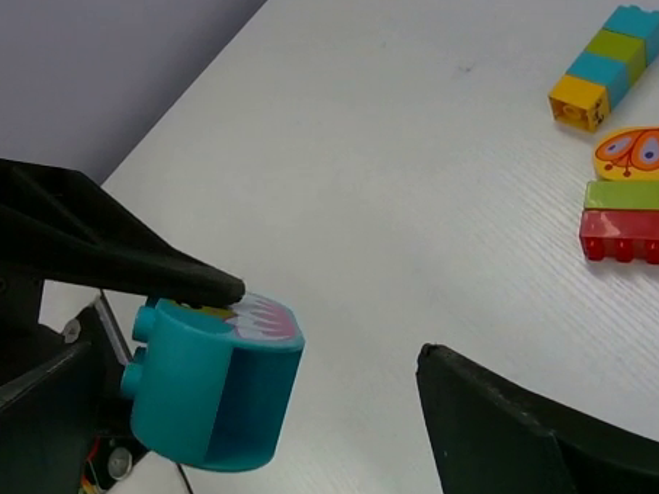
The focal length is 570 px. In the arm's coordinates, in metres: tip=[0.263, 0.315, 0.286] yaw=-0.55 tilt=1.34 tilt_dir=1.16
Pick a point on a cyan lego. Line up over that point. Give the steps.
Cyan lego: at (221, 387)
Going straight down, the gripper lands at: (258, 355)
Gap right in the image: about 0.001 m
Gap up in the image: about -0.012 m
Image right, in the arm's axes = (cos(yaw), sin(yaw)) = (cos(-0.55), sin(-0.55)) = (0.853, -0.523)
Image up, in the arm's axes = (-sin(yaw), cos(yaw)) = (0.523, 0.853)
Move = gap right * image right + gap up * image up = 0.001 * (0.853, -0.523) + (-0.012) * (0.523, 0.853) = (-0.005, -0.011) m
Target = tip + move = (0.263, 0.315) + (-0.005, -0.011) = (0.258, 0.304) m
Distance to move = sqrt((-0.005)^2 + (-0.011)^2) = 0.012 m
Lined up before the move (within 0.02 m)? 0.012 < 0.02, so yes
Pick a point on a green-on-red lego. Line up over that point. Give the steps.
Green-on-red lego: at (643, 220)
Going straight down, the gripper lands at: (258, 355)
Gap right in the image: about 0.113 m
Gap up in the image: about 0.130 m
Image right, in the arm's axes = (cos(yaw), sin(yaw)) = (cos(-0.55), sin(-0.55)) = (0.853, -0.523)
Image up, in the arm's axes = (-sin(yaw), cos(yaw)) = (0.523, 0.853)
Move = gap right * image right + gap up * image up = 0.113 * (0.853, -0.523) + 0.130 * (0.523, 0.853) = (0.164, 0.052) m
Target = tip + move = (0.263, 0.315) + (0.164, 0.052) = (0.427, 0.367) m
Distance to move = sqrt(0.164^2 + 0.052^2) = 0.172 m
Lined up before the move (within 0.02 m)? 0.172 >= 0.02, so no
